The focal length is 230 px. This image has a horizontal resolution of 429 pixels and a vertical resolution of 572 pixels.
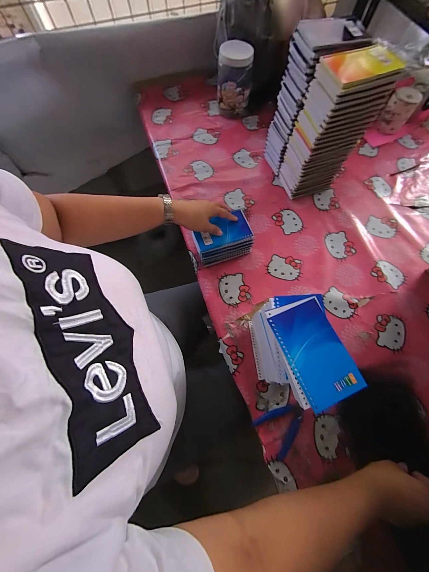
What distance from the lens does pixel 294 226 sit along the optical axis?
2.041 feet

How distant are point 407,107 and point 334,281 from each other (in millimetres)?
612

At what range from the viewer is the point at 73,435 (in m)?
0.166

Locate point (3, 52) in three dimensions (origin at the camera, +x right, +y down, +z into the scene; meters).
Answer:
(-0.591, -0.655, 0.671)

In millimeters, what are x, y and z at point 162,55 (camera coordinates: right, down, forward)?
(-170, -765, 777)

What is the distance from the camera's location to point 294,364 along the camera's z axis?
0.293 metres

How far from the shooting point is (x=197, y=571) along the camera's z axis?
0.178 m

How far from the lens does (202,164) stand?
27.47 inches

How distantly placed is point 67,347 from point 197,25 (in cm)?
102.1

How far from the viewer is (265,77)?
745 mm

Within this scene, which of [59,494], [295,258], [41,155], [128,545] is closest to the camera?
[59,494]

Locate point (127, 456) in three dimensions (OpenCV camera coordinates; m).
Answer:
(-0.075, 0.148, 0.193)

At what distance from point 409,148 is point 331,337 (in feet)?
2.690

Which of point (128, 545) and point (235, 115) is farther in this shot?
point (235, 115)

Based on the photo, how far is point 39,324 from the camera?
18.7 cm

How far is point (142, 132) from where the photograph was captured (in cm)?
92.8

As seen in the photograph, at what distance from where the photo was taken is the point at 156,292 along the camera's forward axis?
0.631 m

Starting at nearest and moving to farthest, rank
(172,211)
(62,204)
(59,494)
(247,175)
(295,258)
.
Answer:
1. (59,494)
2. (62,204)
3. (172,211)
4. (295,258)
5. (247,175)

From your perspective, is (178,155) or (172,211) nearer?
(172,211)

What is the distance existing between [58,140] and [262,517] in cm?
119.1

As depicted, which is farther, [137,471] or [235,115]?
[235,115]

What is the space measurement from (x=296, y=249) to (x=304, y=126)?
10.75 inches

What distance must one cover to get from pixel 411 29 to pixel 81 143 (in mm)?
1468
